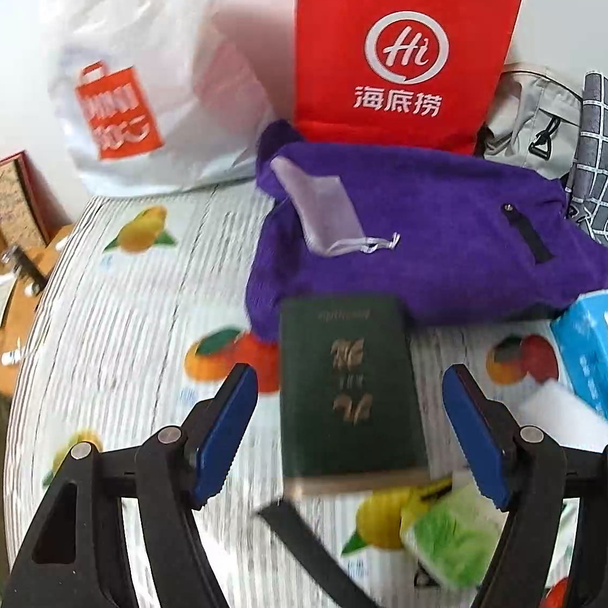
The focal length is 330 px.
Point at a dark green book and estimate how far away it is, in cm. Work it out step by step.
Location: (349, 384)
Edges: (279, 396), (415, 380)
Apparent span = sqrt((415 - 279)^2 + (396 - 380)^2) = 137 px
Physical span ≈ 7.7 cm
Depth = focal length * physical span / apparent span = 330 * 7.7 / 137 = 18.5 cm
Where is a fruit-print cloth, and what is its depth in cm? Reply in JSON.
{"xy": [141, 318], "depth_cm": 24.3}
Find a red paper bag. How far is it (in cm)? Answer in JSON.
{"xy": [399, 40], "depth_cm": 26.0}
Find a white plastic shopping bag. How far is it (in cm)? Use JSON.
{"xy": [137, 94], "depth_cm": 19.4}
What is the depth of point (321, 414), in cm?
16.4
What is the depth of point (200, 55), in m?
0.196
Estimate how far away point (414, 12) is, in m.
0.232
